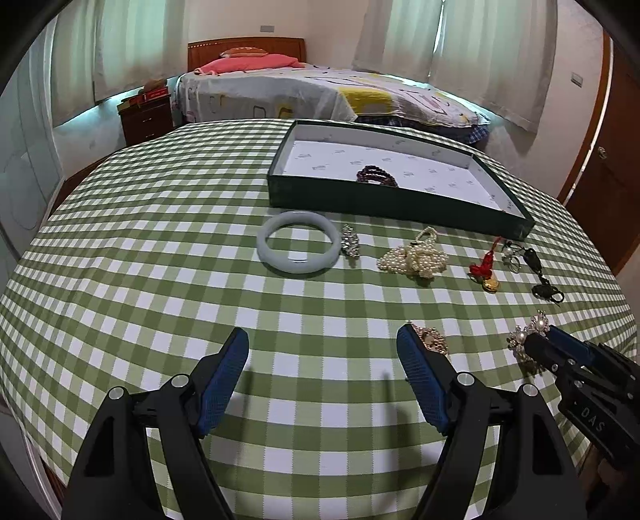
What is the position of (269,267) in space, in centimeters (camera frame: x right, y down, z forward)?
(-4.1, 0.0, 18.3)

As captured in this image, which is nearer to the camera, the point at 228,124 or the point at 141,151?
the point at 141,151

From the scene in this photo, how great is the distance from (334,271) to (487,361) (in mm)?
137

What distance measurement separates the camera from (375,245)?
0.689 ft

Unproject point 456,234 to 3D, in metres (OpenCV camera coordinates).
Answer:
(0.143, -0.036, 0.236)

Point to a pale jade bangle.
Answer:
[297,248]

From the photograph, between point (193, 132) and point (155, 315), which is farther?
point (193, 132)

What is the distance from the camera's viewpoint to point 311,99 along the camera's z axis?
58.9 cm

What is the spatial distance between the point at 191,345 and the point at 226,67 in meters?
2.175

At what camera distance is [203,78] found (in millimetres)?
1128

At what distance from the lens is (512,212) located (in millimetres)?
270

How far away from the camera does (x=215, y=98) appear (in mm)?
1003

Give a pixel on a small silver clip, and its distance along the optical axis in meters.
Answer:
[350,244], 0.197 meters

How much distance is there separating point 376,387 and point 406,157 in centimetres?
35.9

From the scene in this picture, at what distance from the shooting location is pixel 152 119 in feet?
4.385

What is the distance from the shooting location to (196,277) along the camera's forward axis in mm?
169

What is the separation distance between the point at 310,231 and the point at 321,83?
0.614m

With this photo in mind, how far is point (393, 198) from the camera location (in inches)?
8.62

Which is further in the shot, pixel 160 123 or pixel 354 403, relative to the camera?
pixel 160 123
